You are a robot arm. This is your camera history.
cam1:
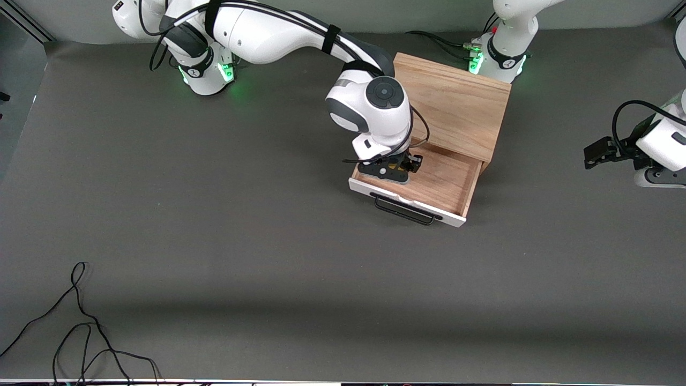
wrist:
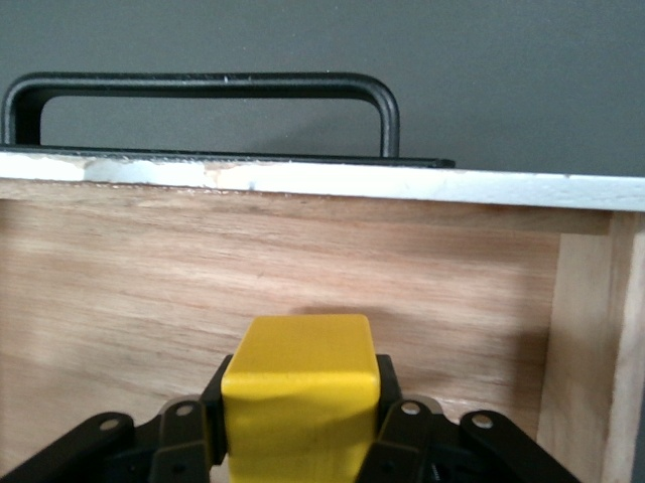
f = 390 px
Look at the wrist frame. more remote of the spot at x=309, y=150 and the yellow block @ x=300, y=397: spot at x=309, y=150
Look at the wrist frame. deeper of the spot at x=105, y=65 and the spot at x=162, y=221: spot at x=105, y=65
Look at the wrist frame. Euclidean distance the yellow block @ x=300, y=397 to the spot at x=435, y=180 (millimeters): 74
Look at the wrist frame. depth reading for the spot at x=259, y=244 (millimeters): 184
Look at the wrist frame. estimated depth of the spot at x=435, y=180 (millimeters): 104
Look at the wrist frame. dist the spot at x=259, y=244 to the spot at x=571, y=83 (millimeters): 232
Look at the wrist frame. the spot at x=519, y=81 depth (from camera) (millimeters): 259
